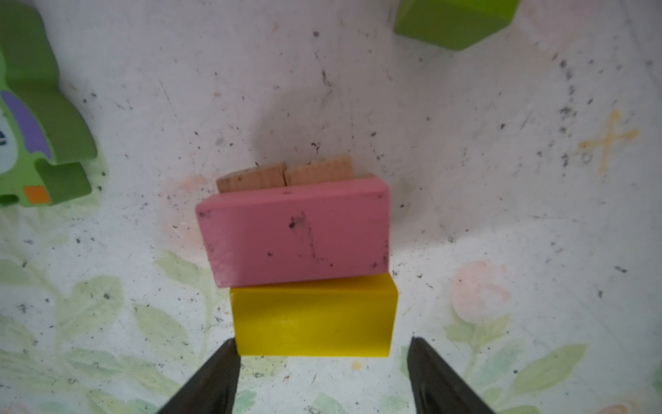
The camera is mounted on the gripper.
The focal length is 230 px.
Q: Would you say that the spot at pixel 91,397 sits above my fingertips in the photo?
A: no
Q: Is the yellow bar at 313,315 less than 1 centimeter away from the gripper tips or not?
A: no
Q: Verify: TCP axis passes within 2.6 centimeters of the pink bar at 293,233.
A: no
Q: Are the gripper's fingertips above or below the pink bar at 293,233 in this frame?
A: below
